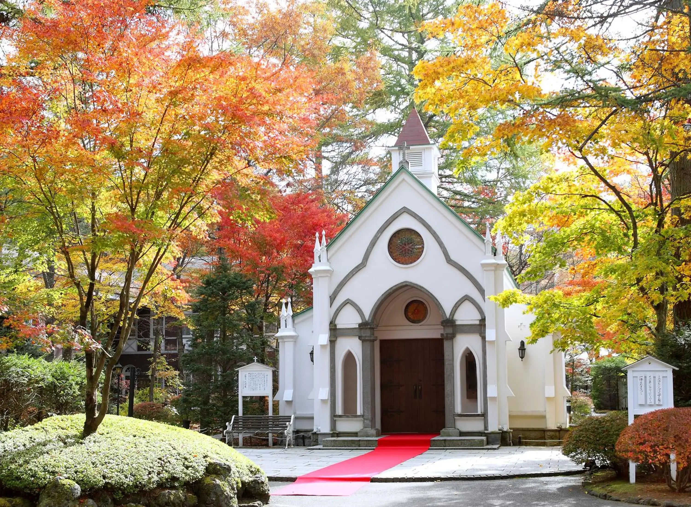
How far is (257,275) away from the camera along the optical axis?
24.7 meters

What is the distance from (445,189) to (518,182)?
305 centimetres

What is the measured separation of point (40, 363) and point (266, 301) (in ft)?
41.6

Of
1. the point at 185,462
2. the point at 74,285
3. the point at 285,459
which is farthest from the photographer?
the point at 285,459

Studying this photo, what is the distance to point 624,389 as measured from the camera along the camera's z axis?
22578 millimetres

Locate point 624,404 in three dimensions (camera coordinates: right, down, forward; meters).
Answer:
(8.36, 4.53, 21.48)

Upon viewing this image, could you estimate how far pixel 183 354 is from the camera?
2303 cm

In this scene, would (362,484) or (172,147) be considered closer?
(172,147)

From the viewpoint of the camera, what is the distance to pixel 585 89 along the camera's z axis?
34.8 ft

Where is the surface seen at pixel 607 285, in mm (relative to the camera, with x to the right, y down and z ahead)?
(4964, 601, 13586)

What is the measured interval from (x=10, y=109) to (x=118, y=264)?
9.17 meters

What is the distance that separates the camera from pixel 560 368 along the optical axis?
19703 millimetres

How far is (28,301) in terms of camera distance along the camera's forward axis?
651 inches

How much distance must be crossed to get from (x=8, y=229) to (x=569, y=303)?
9.99 m

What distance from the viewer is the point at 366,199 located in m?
30.3

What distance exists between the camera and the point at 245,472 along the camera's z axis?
34.8ft

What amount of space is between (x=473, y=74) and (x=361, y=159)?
18987 millimetres

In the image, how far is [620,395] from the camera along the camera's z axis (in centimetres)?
2417

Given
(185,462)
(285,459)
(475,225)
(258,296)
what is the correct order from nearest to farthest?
(185,462) < (285,459) < (258,296) < (475,225)

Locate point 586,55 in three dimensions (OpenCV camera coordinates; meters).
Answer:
(3.90, -3.21, 11.60)

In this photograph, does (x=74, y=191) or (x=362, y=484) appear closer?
(x=74, y=191)

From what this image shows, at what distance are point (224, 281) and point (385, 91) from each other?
1236cm
